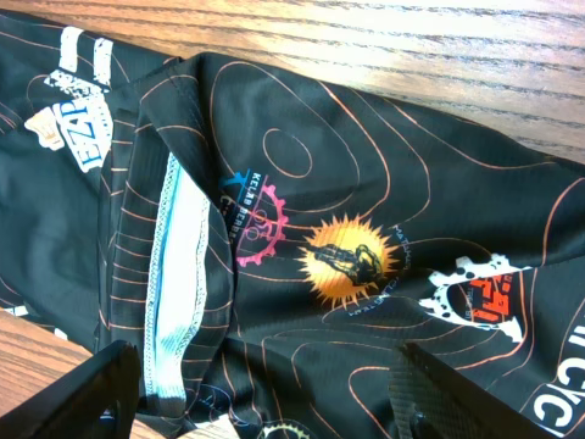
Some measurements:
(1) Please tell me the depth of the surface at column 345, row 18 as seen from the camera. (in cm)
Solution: 16.0 cm
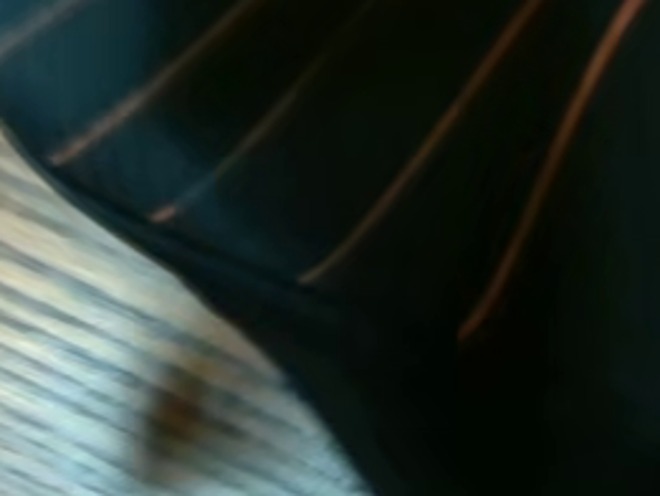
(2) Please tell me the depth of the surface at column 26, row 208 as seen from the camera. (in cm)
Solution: 9.8 cm
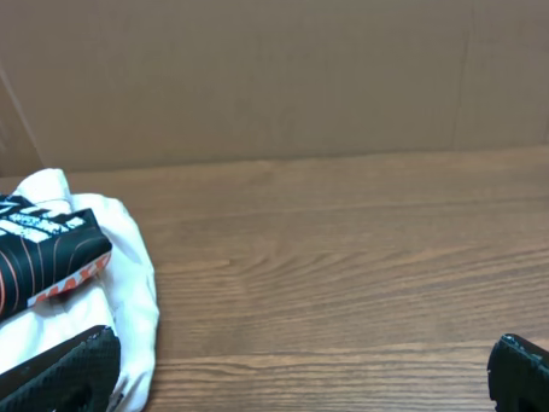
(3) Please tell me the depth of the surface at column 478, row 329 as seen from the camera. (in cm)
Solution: 29.3 cm
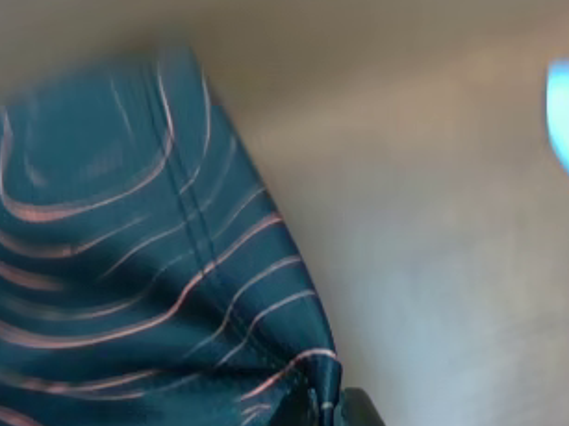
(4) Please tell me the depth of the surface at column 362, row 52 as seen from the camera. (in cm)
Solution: 52.3 cm
